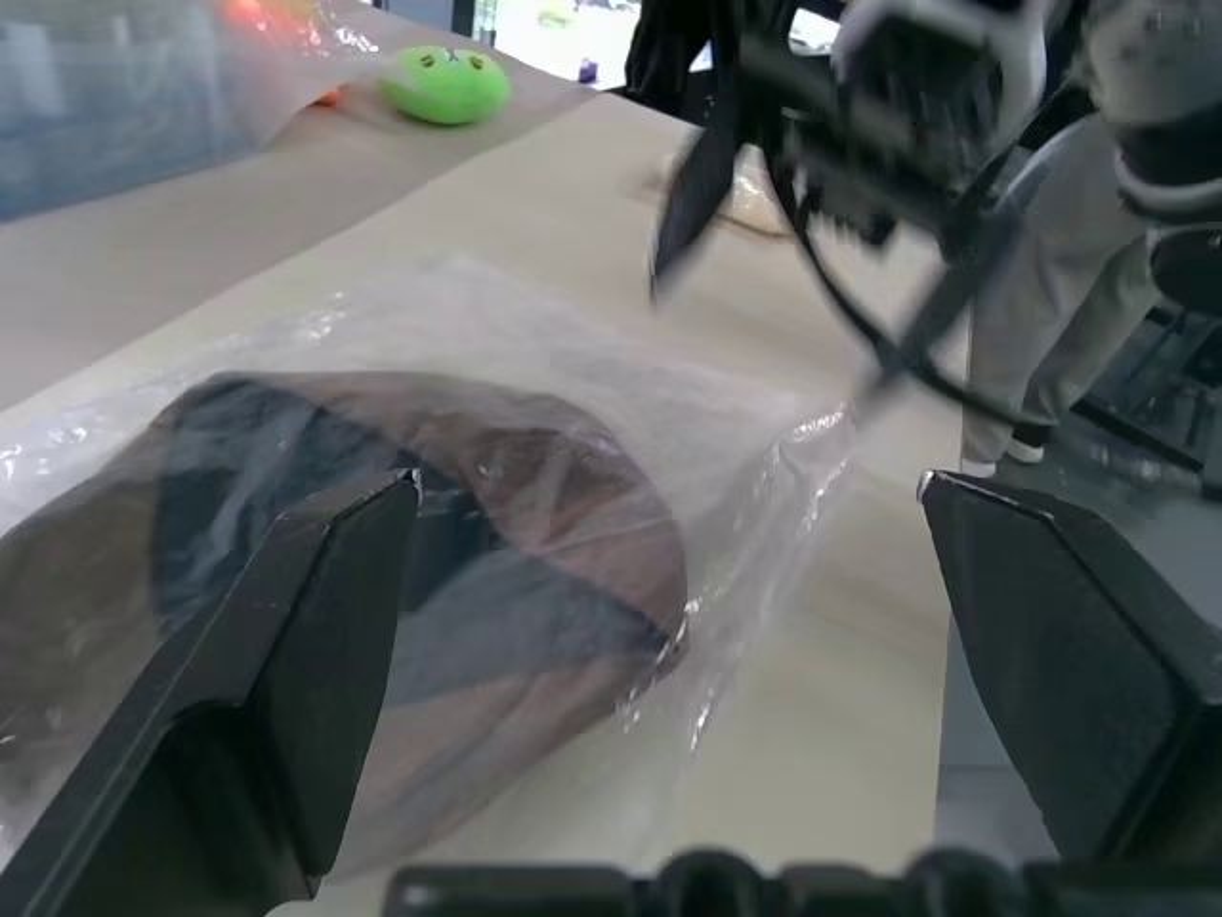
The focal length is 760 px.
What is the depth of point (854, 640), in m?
0.296
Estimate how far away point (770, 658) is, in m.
0.279
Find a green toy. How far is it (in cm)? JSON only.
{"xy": [434, 85], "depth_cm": 54.9}
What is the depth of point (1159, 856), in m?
0.063
